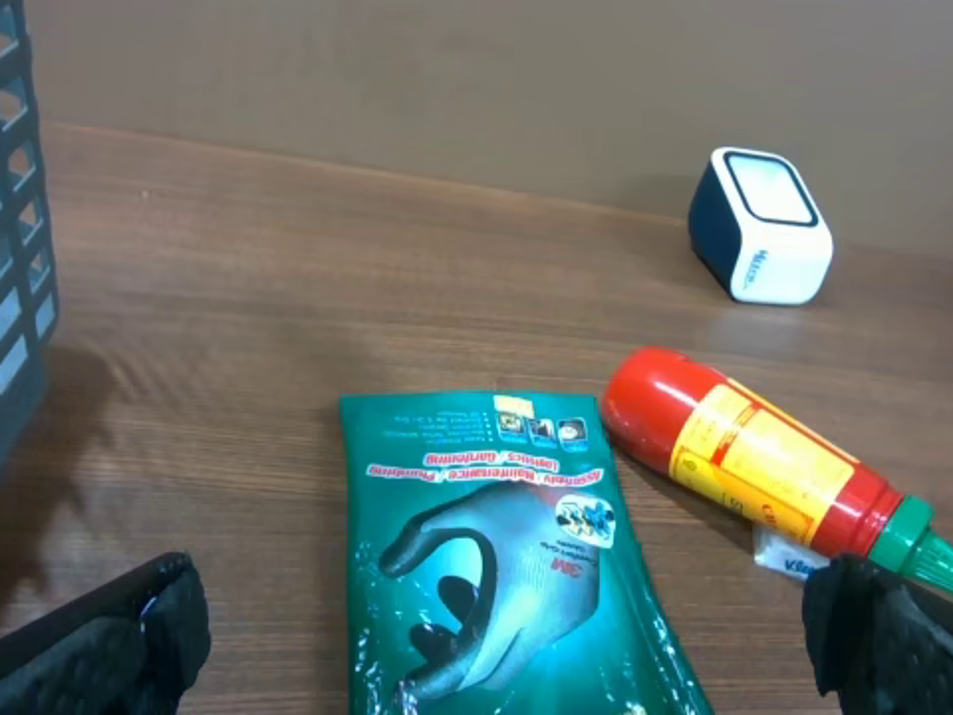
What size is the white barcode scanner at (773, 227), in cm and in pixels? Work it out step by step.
Physical size ≈ 11.9 cm
Edge pixels: (689, 219), (831, 234)
Size in the image = sqrt((831 - 689)^2 + (234 - 219)^2) = 143 px
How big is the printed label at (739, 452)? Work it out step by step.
Physical size ≈ 7.2 cm
Edge pixels: (689, 421), (829, 507)
Size in the image = sqrt((829 - 689)^2 + (507 - 421)^2) = 164 px
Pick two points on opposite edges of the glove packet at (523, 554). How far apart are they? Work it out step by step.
Physical size ≈ 12.5 cm
Edge pixels: (350, 559), (640, 551)
Size in the image = sqrt((640 - 350)^2 + (559 - 551)^2) = 290 px
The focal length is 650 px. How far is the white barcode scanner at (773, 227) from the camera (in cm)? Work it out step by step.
Distance = focal length * physical size / size in the image = 650 * 11.9 / 143 = 54.1 cm
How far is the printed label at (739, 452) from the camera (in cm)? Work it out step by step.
Distance = focal length * physical size / size in the image = 650 * 7.2 / 164 = 28.5 cm
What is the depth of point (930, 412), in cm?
46.2
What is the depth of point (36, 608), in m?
0.23
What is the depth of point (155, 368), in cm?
33.8
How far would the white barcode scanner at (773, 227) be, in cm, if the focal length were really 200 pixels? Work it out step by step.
Distance = focal length * physical size / size in the image = 200 * 11.9 / 143 = 16.6 cm
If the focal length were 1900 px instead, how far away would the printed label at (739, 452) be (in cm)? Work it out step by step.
Distance = focal length * physical size / size in the image = 1900 * 7.2 / 164 = 83.4 cm
